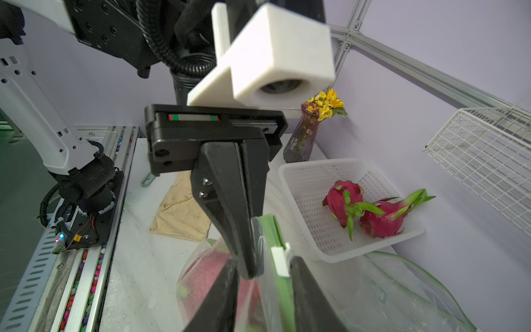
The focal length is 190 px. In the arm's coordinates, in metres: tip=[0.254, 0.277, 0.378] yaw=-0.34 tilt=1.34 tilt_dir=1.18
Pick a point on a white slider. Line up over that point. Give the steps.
White slider: at (279, 260)
Where the gripper would land: (263, 268)
Gap right in the image ~ 0.006 m
Gap up in the image ~ 0.001 m
Image right, in the arm's axes = (cos(yaw), sin(yaw)) = (cos(-0.34), sin(-0.34)) = (0.943, -0.333)
Image up, in the arm's axes = (-sin(yaw), cos(yaw)) = (0.333, 0.943)
Move = gap right * image right + gap up * image up = 0.006 * (0.943, -0.333) + 0.001 * (0.333, 0.943) = (0.006, -0.001) m
Goal = tip + move = (0.254, 0.277) + (0.006, -0.001) = (0.260, 0.276) m
Distance to move = sqrt(0.006**2 + (-0.001)**2) = 0.006 m
Lined up to begin with (within 0.02 m)? 0.006 < 0.02, so yes
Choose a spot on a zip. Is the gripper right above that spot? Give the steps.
Zip: at (271, 229)
Where the gripper would land: (263, 268)
Gap right in the image ~ 0.002 m
Gap up in the image ~ 0.016 m
Image right, in the arm's axes = (cos(yaw), sin(yaw)) = (cos(-0.34), sin(-0.34)) = (0.943, -0.333)
Image up, in the arm's axes = (-sin(yaw), cos(yaw)) = (0.333, 0.943)
Move = gap right * image right + gap up * image up = 0.002 * (0.943, -0.333) + 0.016 * (0.333, 0.943) = (0.007, 0.014) m
Goal = tip + move = (0.254, 0.277) + (0.007, 0.014) = (0.261, 0.291) m
Distance to move = sqrt(0.007**2 + 0.014**2) = 0.016 m
Lined up (within 0.02 m)? 0.016 < 0.02, so yes
